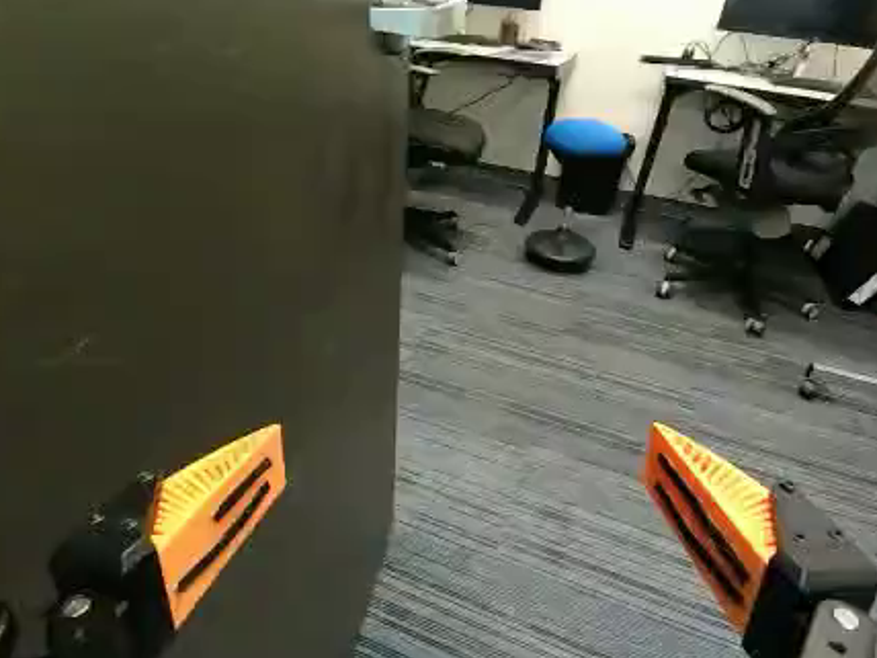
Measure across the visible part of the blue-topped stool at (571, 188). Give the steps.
Actual size ~ 62.6 cm
Edges: (544, 268), (596, 119)
Apparent size = sqrt((596 - 544)**2 + (268 - 119)**2) = 158 px
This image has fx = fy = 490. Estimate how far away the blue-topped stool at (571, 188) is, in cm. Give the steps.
Depth = focal length * actual size / apparent size = 490 * 62.6 / 158 = 194.1 cm
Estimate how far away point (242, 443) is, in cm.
16.5
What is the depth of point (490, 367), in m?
1.591
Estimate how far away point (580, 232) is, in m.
2.532
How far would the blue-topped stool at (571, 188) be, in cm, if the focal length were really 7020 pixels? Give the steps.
Depth = focal length * actual size / apparent size = 7020 * 62.6 / 158 = 2781.3 cm
